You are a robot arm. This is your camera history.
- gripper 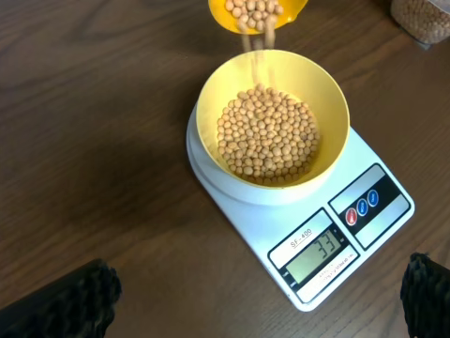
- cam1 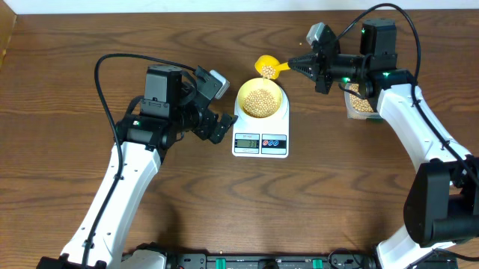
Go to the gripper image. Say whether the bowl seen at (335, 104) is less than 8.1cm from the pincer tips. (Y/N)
N
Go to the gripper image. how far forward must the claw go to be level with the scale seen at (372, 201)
17.7cm
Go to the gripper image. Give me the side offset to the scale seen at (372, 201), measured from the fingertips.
right by 10.6cm
